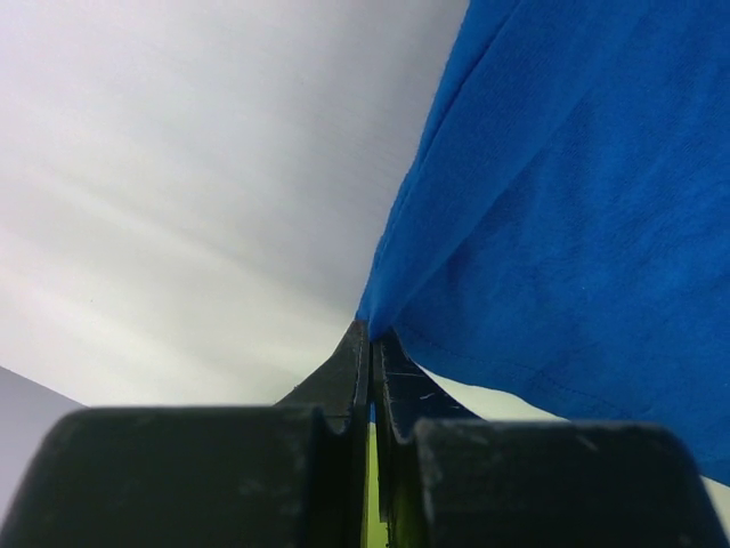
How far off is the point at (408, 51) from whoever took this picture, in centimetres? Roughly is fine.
I'd say 11 centimetres.
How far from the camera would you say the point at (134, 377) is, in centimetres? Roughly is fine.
Roughly 28 centimetres from the viewpoint.
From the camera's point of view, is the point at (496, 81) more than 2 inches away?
Yes
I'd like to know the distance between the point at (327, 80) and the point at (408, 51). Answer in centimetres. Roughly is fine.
My estimate is 2 centimetres.
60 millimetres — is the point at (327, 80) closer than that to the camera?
No
